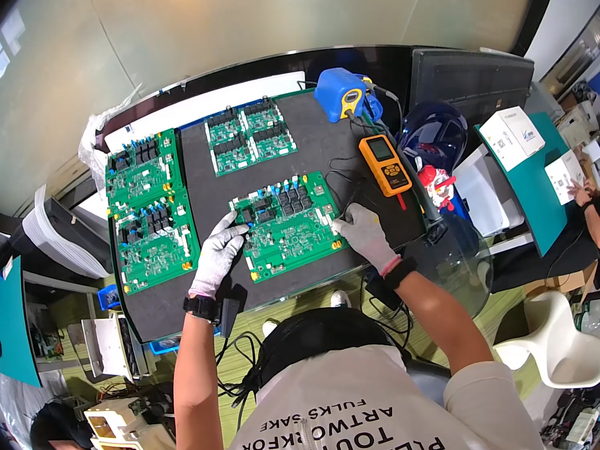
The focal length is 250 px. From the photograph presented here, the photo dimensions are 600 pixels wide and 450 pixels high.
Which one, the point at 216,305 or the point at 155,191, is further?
the point at 155,191

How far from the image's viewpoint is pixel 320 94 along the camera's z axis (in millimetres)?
557

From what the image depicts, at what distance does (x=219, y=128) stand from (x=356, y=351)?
21.85 inches

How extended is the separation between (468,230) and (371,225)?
0.901m

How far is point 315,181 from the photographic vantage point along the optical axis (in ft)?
1.680

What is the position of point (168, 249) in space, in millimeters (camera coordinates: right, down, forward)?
(-268, 48, 452)

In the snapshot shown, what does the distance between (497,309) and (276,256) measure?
157.1 cm

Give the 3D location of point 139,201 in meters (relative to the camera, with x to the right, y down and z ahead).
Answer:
(-0.362, -0.053, 0.467)

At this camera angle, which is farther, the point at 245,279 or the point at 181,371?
the point at 245,279

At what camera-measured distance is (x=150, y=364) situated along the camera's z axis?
2.961 ft

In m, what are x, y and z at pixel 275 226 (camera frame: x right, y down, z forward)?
(-0.047, 0.004, 0.478)

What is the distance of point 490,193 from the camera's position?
0.926m

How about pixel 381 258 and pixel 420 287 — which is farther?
pixel 381 258

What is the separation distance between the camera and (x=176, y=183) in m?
0.484

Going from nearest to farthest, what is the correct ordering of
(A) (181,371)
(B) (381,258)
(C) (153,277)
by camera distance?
(A) (181,371)
(B) (381,258)
(C) (153,277)

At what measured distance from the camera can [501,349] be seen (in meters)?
1.053

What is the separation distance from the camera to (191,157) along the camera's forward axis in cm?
52.7

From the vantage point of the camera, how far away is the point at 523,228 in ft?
3.777

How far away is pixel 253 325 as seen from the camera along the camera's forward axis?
1.179 meters

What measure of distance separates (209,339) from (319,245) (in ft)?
0.859

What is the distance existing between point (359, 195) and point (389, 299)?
0.227 meters

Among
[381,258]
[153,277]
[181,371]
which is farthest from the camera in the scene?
[153,277]

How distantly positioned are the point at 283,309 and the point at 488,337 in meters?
1.333
